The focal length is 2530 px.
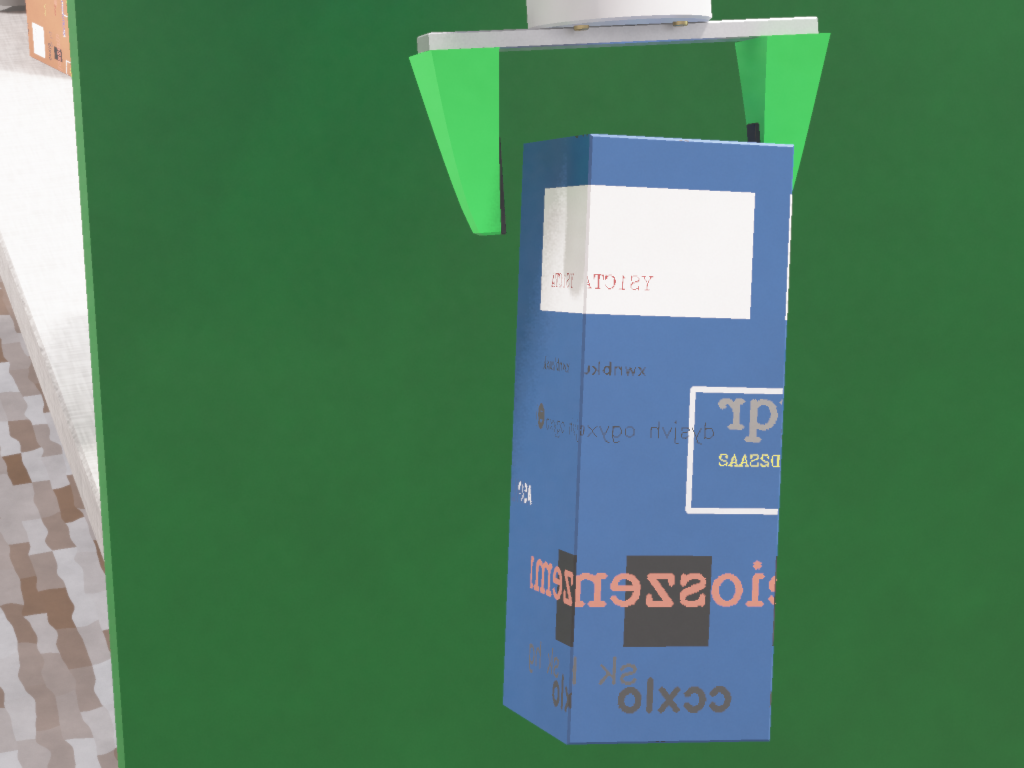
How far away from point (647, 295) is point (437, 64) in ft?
0.33

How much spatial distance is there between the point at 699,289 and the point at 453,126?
0.09m

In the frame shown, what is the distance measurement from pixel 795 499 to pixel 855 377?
2.55 inches

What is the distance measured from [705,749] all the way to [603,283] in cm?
47.0

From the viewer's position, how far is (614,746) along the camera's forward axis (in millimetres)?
1193

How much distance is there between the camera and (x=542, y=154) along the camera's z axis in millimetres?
842

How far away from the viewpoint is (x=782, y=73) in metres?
0.84

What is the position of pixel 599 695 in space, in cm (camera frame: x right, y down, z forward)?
(2.8, 9.9, 80.2)

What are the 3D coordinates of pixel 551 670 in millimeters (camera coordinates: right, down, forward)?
(13, 93, 818)

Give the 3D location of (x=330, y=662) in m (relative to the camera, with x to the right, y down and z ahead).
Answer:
(-0.080, 0.123, 1.117)

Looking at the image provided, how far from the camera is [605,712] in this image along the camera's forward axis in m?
0.80

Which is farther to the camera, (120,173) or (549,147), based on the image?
(120,173)

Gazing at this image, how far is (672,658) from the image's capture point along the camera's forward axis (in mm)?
808

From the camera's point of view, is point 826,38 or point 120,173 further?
point 120,173

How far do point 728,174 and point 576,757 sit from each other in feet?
1.49

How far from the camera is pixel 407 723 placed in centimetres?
114.7

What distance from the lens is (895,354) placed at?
114.0cm

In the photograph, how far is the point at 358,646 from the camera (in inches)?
44.01

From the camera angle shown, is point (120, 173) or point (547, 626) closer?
point (547, 626)

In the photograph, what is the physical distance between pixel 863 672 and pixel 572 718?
0.45 metres

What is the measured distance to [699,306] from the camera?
0.81m
